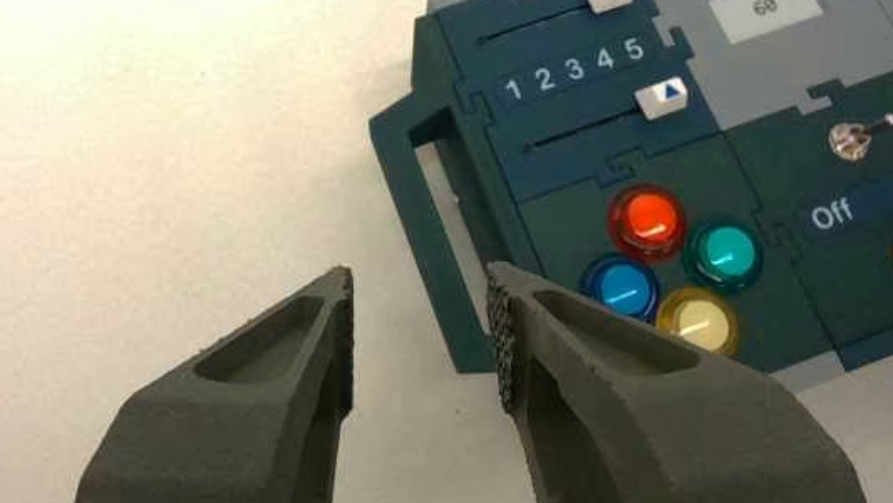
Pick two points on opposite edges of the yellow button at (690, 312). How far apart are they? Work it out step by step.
Real span ~ 3.0 cm
Edge pixels: (662, 299), (735, 332)
Apparent span = sqrt((735 - 662)**2 + (332 - 299)**2) = 80 px
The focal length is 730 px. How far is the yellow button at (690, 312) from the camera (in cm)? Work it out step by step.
Depth = focal length * real span / apparent span = 730 * 3.0 / 80 = 27.4 cm
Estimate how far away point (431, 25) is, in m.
0.339
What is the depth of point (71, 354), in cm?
38.6
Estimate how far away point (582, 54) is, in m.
0.332
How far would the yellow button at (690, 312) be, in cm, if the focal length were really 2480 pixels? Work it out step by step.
Depth = focal length * real span / apparent span = 2480 * 3.0 / 80 = 93.0 cm
